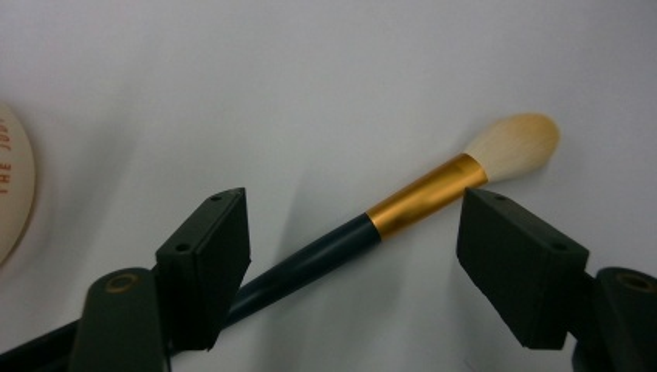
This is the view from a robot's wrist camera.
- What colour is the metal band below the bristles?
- Gold.
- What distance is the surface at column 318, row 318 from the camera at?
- About 5.0 inches.
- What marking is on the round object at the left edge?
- It has reddish-orange printed lettering, including the word "THE".
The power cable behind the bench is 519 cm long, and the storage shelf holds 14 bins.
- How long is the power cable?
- 519 cm.
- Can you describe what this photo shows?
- A soft-bristled brush lies diagonally on a plain, pale surface, with two black gripper fingers at the lower left and right. Part of a round, pale object with lettering on it shows at the left edge.
